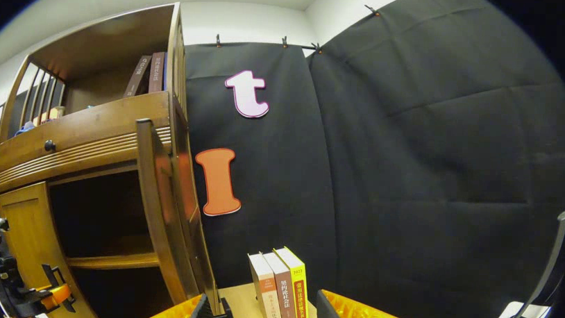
Is it the case that the spot at pixel <279, 183> is closer to the camera than the spot at pixel <159, 93>?
A: No
B: Yes
=> A
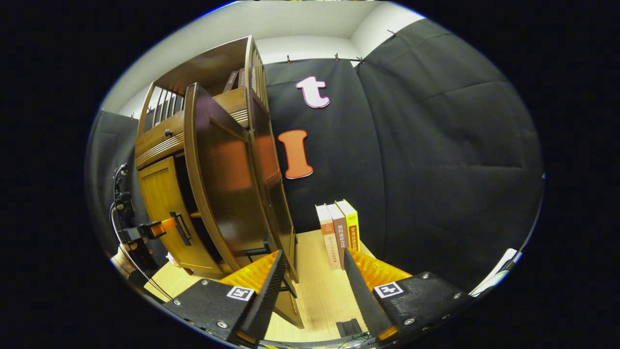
Is it the case that the spot at pixel <375, 250> is closer to the camera than the spot at pixel <231, 166>?
A: No
B: Yes
=> A
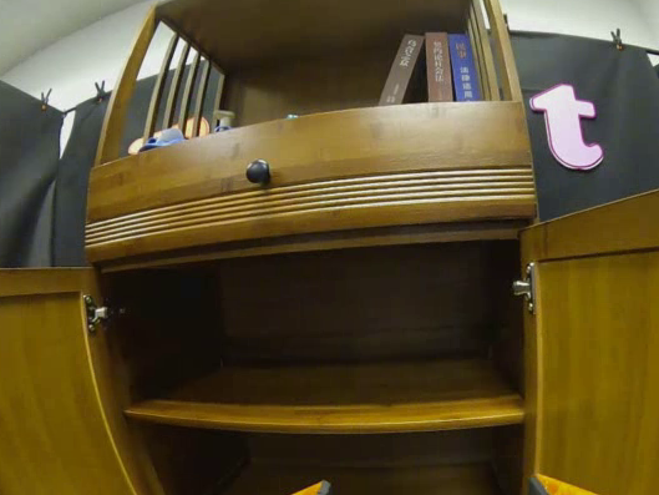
Is it the case that the books seen at <434, 66> is closer to the camera than the spot at pixel <191, 213>?
A: Yes
B: No
=> B
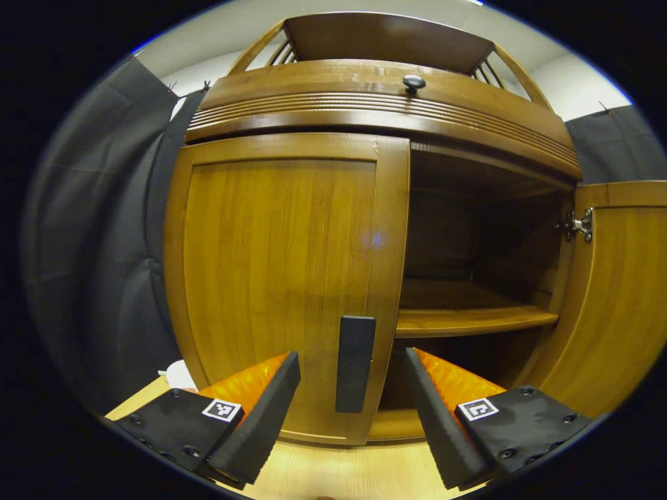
Is it the case that the inner shelf seen at <471, 319> is closer to the camera than the wooden shoe cabinet seen at <367, 102>?
A: Yes
B: No
=> B
